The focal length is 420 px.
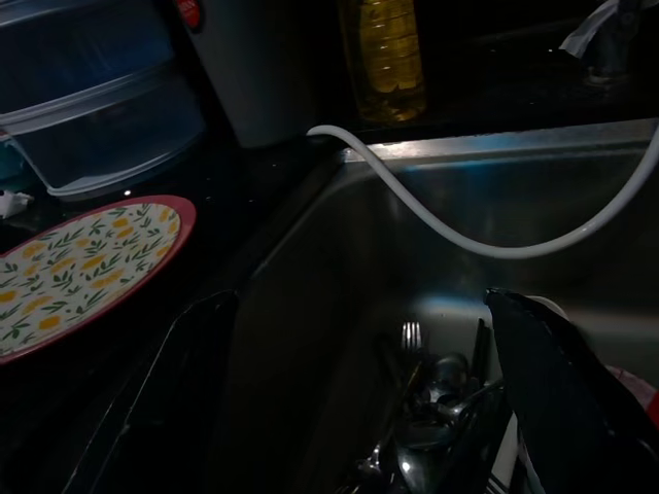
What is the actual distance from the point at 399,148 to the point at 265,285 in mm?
196

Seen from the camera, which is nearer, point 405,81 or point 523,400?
point 523,400

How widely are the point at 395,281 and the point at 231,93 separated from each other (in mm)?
275

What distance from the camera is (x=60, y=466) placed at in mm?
203

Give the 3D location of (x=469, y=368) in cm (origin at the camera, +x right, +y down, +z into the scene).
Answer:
(14.1, 12.9, 41.5)

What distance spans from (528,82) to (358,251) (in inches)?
9.27

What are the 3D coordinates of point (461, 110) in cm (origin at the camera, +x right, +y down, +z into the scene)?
(13.2, -12.8, 41.2)

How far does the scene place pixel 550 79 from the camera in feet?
1.30

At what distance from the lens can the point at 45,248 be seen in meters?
0.38

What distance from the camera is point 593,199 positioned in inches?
13.78

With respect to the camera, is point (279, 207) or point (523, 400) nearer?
point (523, 400)

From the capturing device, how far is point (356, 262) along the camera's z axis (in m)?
0.43

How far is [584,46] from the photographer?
31.8 centimetres

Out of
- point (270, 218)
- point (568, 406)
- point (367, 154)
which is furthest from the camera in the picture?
point (367, 154)

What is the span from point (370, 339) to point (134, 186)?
0.33 meters

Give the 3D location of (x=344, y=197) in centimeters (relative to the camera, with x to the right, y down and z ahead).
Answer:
(1.6, -4.2, 41.5)

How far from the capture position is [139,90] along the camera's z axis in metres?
0.48

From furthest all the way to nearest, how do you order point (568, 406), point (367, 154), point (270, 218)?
point (367, 154), point (270, 218), point (568, 406)

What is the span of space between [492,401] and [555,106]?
0.27 m

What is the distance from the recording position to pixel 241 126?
47.8 cm

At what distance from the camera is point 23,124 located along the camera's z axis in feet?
1.54

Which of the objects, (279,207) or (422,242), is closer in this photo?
(279,207)

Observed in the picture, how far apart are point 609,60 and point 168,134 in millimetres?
476
